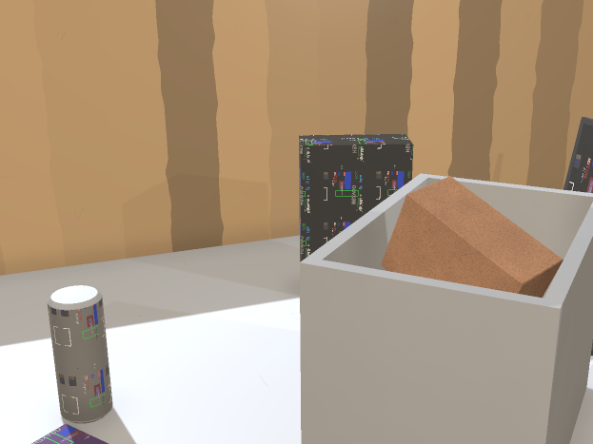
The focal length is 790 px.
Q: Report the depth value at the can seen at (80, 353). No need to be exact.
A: The can seen at (80, 353) is at a depth of 78 cm.
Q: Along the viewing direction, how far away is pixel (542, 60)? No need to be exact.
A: Pixel (542, 60) has a depth from the camera of 141 cm.
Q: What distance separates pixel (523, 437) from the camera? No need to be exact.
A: Along the camera's viewing axis, pixel (523, 437) is 58 cm out.
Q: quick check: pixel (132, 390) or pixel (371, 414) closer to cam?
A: Out of pixel (132, 390) and pixel (371, 414), closest to the camera is pixel (371, 414).
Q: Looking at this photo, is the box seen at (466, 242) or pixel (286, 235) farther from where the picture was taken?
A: Comparing how far the box seen at (466, 242) and pixel (286, 235) are from the camera, the farther is pixel (286, 235).
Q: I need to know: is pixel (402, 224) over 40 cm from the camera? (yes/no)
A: yes
